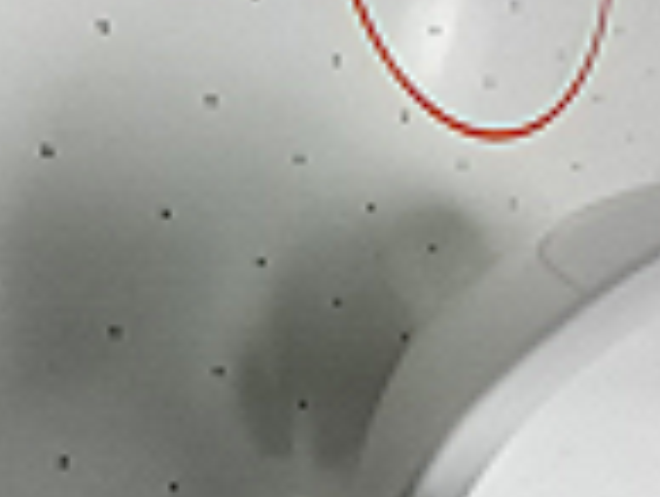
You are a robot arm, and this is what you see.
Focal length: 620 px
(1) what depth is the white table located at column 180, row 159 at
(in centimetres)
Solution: 13 cm.
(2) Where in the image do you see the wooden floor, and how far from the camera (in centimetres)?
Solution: Not in frame.
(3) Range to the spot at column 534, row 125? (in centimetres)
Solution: 21 cm.
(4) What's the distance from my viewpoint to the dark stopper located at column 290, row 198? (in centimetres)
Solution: No dark stopper in this image.
